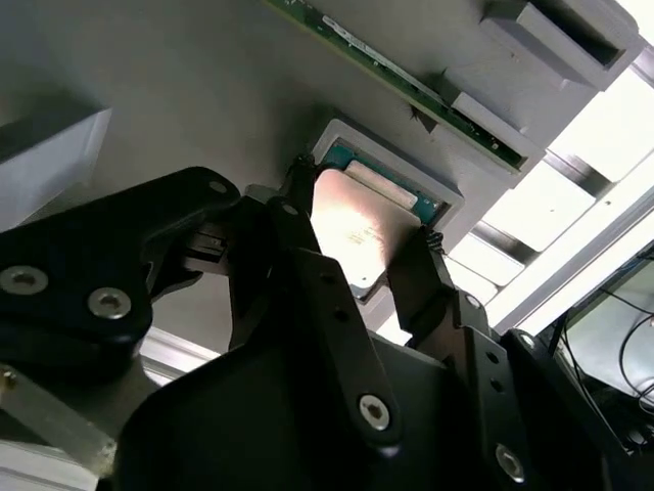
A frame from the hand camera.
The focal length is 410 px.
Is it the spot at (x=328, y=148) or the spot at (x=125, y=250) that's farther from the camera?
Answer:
the spot at (x=328, y=148)
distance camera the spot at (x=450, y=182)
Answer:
0.154 m
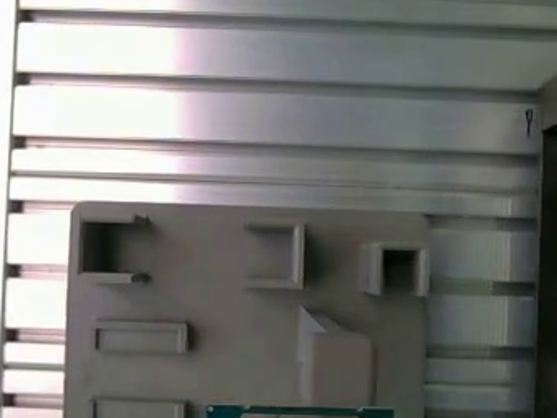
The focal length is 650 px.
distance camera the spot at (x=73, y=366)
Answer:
0.382 m
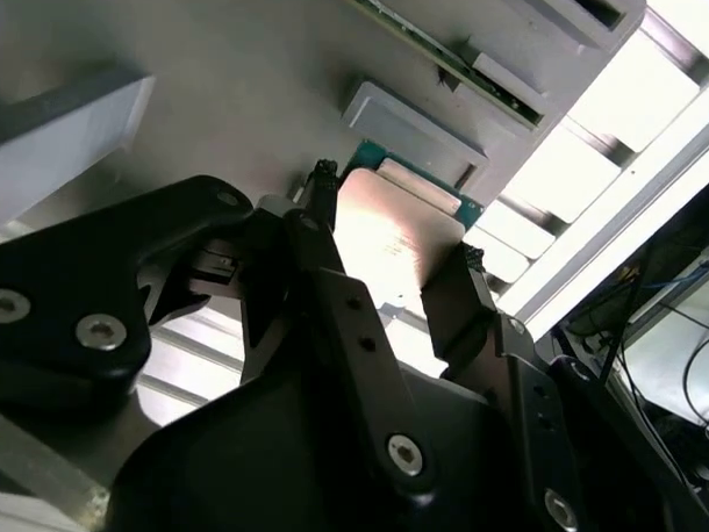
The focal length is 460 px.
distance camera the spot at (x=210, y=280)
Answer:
0.103 m
